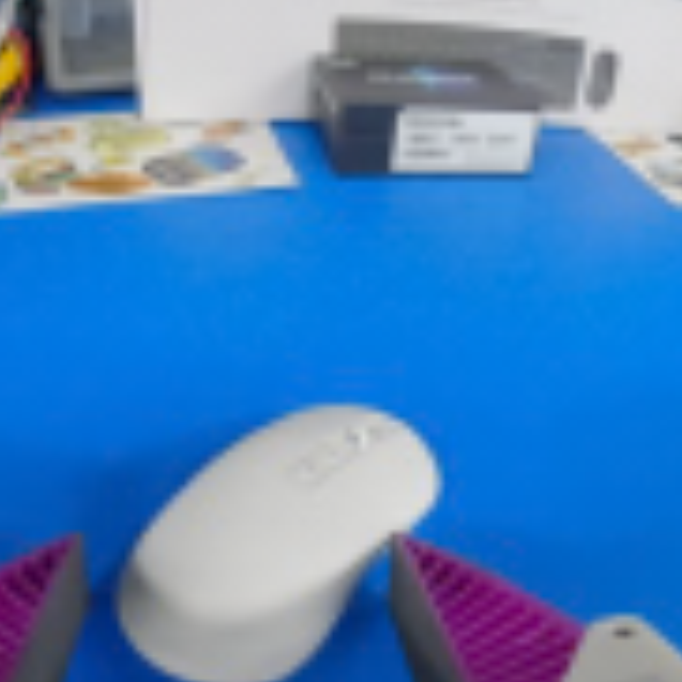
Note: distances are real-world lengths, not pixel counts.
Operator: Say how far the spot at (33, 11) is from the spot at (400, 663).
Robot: Approximately 50.9cm.
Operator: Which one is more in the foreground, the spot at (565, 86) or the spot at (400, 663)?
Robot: The spot at (400, 663).
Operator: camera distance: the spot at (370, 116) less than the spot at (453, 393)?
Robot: No.
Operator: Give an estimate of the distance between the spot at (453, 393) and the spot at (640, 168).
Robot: Approximately 32.4cm.
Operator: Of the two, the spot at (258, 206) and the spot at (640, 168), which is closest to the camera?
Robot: The spot at (258, 206).
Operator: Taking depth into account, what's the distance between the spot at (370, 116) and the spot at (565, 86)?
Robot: Approximately 21.9cm.
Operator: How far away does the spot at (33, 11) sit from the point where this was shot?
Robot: Approximately 43.2cm.
